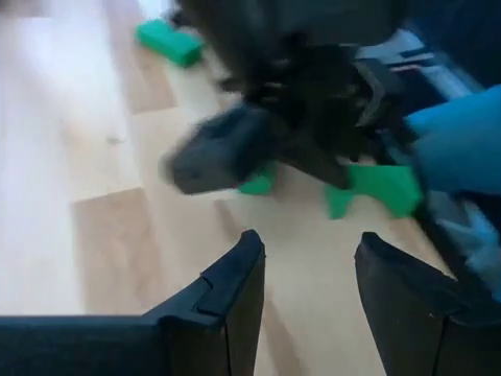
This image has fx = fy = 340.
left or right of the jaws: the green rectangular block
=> left
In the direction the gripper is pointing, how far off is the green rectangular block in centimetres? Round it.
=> 25 centimetres
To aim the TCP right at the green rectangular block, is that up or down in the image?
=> up
